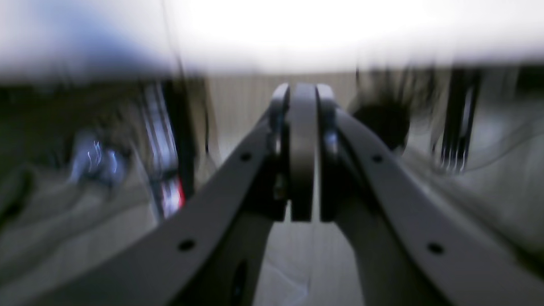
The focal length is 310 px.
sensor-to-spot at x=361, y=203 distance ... 3.0 inches
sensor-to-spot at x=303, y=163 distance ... 3.5 inches
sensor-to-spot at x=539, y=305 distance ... 1.7 inches
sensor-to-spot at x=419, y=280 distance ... 2.0 inches
